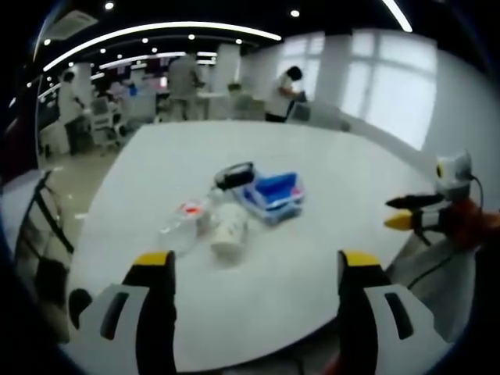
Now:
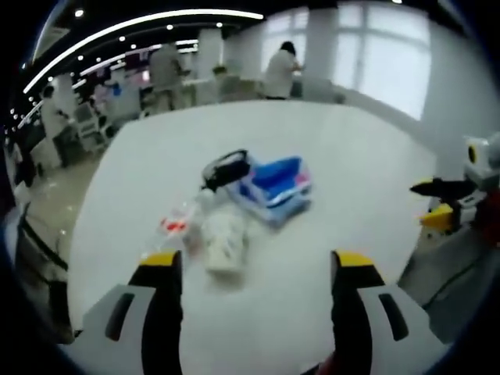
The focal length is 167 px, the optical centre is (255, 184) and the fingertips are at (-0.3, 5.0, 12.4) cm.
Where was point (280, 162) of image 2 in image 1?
[279, 175]
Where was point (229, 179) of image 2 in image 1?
[236, 184]
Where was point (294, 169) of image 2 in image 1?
[291, 183]
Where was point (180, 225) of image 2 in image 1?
[196, 210]
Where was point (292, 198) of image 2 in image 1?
[286, 205]
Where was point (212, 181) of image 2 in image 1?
[222, 184]
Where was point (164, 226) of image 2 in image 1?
[183, 209]
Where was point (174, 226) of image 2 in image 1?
[193, 210]
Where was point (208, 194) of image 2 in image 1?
[219, 192]
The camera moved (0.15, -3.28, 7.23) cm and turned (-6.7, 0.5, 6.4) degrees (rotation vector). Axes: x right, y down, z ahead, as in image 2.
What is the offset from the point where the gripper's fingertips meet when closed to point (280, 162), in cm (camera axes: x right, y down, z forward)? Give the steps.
In image 1: (279, 175)
Lens distortion: small
With the camera's turn undone = (279, 175) rotated by (6.7, -0.5, -6.4) degrees = (276, 153)
Parallax in y = 153 − 162 = -9 px, too small to triangulate
Depth by eye ≈ 36.0 cm
Right of the camera ≈ 5.3 cm
Down from the camera ≈ -4.9 cm
From the fingertips = (right, down, depth) − fingertips = (5.3, -4.9, 36.0) − (-0.3, 5.0, 12.4) = (5.6, -9.9, 23.6) cm
Would the fingertips close on that exact spot? no
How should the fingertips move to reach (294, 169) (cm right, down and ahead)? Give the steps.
In image 1: (291, 183)
Lens distortion: small
With the camera's turn undone = (291, 183) rotated by (6.7, -0.5, -6.4) degrees = (288, 159)
Parallax in y = 159 − 169 = -10 px
Pixels from centre = 159 − 184 = -25 px
Depth = (focal length × move down − pixels from centre × move ahead) / parallax = (167 × (-3.28) − (-25) × 7.23) / (-10) = (-547.76 − (-180.75)) / (-10) = -367.01 / (-10) = 36.7 cm
Right of the camera = (x − centre x) × depth / focal length = (294 − 255) × 36.7 / 167 = 8.6 cm
Down from the camera = (y − centre y) × depth / focal length = (169 − 184) × 36.7 / 167 = -3.3 cm
From the fingertips = (right, down, depth) − fingertips = (8.6, -3.3, 36.7) − (-0.3, 5.0, 12.4) = (8.9, -8.3, 24.3) cm
Would the fingertips close on that exact spot? no
